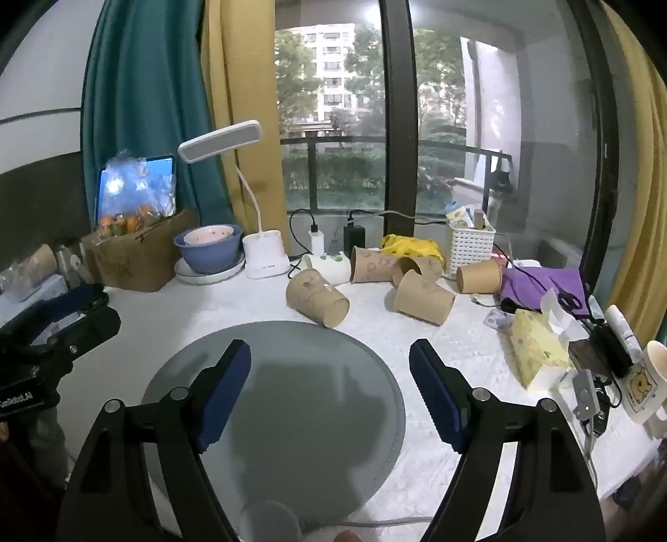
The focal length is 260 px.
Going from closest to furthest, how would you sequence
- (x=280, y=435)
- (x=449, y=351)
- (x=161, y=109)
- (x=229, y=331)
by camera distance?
(x=280, y=435) → (x=449, y=351) → (x=229, y=331) → (x=161, y=109)

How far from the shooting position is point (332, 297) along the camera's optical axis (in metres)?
0.375

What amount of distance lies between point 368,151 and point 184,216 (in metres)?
0.535

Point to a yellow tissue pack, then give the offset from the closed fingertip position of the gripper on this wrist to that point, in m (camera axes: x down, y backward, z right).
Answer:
(537, 346), offset (0.053, -0.105, 0.258)

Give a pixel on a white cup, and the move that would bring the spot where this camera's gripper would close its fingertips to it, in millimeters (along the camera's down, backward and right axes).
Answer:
(329, 267), offset (-51, -344, -4)

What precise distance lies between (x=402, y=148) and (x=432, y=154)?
0.234m

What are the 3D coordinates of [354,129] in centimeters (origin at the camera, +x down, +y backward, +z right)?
(-41.8, -65.3, 6.8)

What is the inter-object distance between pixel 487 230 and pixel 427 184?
353 millimetres

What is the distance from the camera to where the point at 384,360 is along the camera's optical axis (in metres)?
0.318

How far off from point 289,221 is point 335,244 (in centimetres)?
11.9

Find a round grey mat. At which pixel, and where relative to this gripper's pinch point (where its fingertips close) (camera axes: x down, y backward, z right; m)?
[291,400], offset (0.103, -0.131, -0.045)

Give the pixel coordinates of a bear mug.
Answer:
[648, 383]

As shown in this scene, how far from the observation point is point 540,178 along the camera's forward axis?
71.8 centimetres

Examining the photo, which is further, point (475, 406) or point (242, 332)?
point (242, 332)

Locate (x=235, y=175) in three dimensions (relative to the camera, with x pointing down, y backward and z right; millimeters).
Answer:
(-223, -517, -212)

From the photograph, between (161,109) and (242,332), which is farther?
(161,109)

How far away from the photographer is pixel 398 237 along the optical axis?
0.548 meters

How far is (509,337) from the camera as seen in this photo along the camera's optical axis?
1.046ft

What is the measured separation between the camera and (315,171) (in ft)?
2.348

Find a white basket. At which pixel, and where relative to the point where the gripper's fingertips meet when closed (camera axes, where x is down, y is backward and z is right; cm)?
[468,246], offset (-9.4, -33.4, 27.7)

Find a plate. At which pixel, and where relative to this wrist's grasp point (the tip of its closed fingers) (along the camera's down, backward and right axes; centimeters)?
(214, 277), offset (-3.1, -37.6, -24.7)

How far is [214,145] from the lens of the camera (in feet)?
1.192

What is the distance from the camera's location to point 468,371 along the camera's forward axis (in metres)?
0.280
